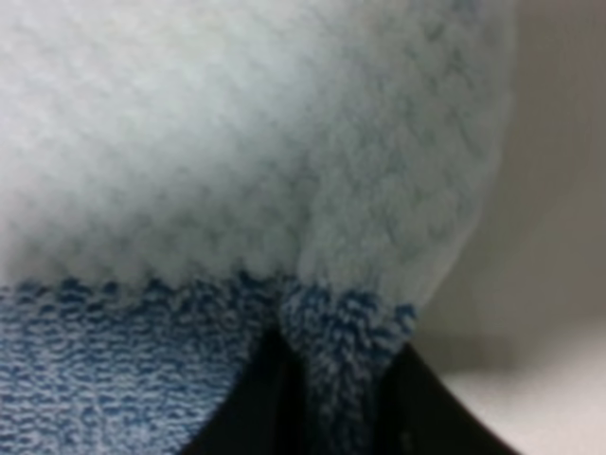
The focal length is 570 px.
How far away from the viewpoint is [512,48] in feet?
0.34

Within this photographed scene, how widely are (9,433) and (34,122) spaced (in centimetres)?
6.7

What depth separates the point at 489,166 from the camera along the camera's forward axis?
10.7 centimetres

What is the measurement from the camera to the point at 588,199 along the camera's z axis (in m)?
0.11

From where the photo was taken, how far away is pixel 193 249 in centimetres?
11.5

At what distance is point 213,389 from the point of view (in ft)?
0.40

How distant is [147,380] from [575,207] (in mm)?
91

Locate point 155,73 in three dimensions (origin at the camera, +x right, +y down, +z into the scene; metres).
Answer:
(-0.027, -0.028, 0.107)

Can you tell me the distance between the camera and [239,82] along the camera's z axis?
10.7 centimetres

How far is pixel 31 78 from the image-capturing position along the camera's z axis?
0.353 feet

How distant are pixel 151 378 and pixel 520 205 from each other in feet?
0.27

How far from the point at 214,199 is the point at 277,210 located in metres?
0.01

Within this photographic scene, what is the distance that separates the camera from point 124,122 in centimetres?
10.9

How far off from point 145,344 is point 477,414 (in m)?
0.07

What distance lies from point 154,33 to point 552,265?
0.283 feet

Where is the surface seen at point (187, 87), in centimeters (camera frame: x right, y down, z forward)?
(-2.2, -2.5, 10.7)

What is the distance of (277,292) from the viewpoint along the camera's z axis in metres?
0.12

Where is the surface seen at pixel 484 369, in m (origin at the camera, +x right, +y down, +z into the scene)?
(0.037, 0.029, 0.119)
